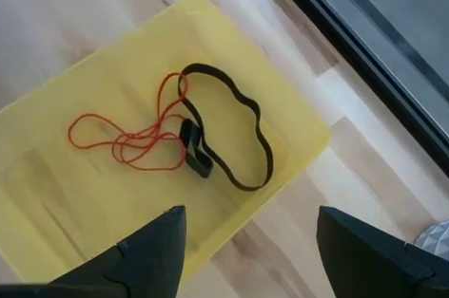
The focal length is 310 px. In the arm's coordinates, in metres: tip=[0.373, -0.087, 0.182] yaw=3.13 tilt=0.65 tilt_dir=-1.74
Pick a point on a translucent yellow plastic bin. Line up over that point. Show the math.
Translucent yellow plastic bin: at (51, 198)
Going straight down, the gripper lands at: (216, 246)
Offset right in the image ≈ -0.150 m
Offset up in the image ≈ 0.040 m
Image right, in the arm's axes = (cos(yaw), sin(yaw)) = (cos(3.13), sin(3.13)) = (-1.000, 0.012)
Image up, in the arm's axes = (-sin(yaw), cos(yaw)) = (-0.012, -1.000)
Move = offset right × image right + offset up × image up = -0.150 × (-1.000, 0.012) + 0.040 × (-0.012, -1.000) = (0.150, -0.042) m
Goal = tip + move = (0.373, -0.087) + (0.150, -0.042) = (0.523, -0.129) m
Length of the move = √(0.150² + (-0.042)²) = 0.156 m
Already lined up (within 0.02 m)? 0.156 ≥ 0.02, so no
